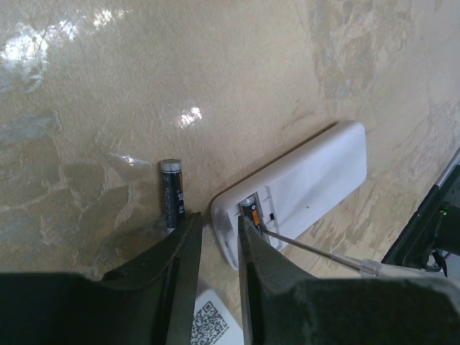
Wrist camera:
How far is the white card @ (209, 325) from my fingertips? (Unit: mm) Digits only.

58

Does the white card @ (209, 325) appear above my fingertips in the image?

no

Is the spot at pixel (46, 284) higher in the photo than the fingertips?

no

